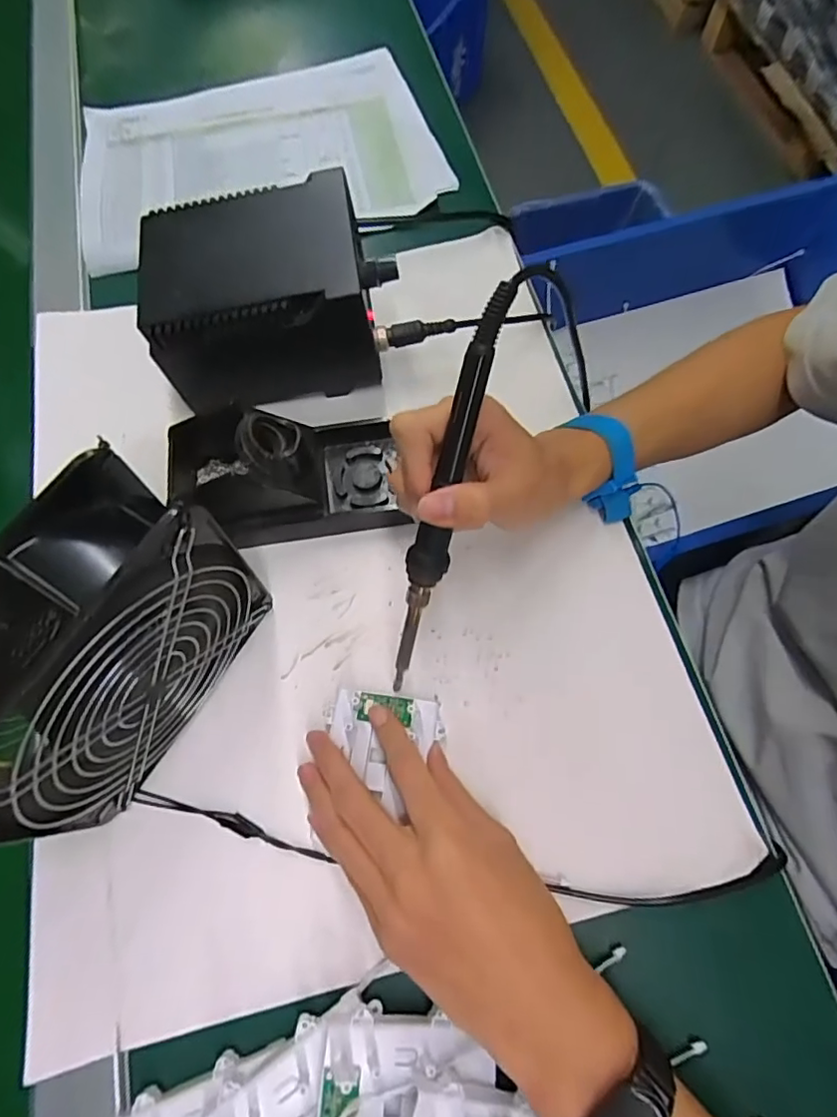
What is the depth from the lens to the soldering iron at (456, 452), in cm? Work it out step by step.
Edges: (551, 268), (394, 690)
Physical size parallel to the image plane ~ 22.7 cm
Size in the image = sqrt((551 - 394)**2 + (690 - 268)**2) = 450 px
Focal length ~ 560 px
Distance from the camera = focal length * physical size / size in the image = 560 * 22.7 / 450 = 28.2 cm
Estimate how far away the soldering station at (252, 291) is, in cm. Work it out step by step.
Edges: (137, 276), (398, 276)
Physical size parallel to the image plane ~ 18.4 cm
Size in the image = 398 - 137 = 261 px
Distance from the camera = focal length * physical size / size in the image = 560 * 18.4 / 261 = 39.5 cm
